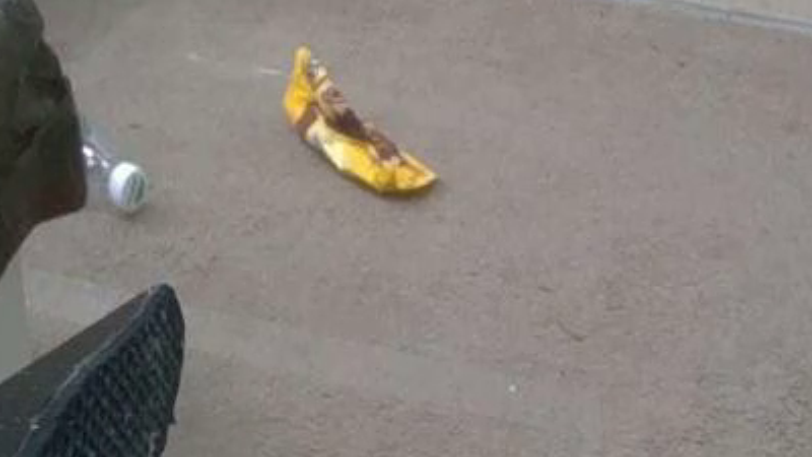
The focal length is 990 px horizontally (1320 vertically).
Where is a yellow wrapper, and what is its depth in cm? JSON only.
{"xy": [325, 120], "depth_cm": 104.4}
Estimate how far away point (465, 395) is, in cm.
77.5
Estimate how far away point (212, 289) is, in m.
0.854
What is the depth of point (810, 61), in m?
1.361
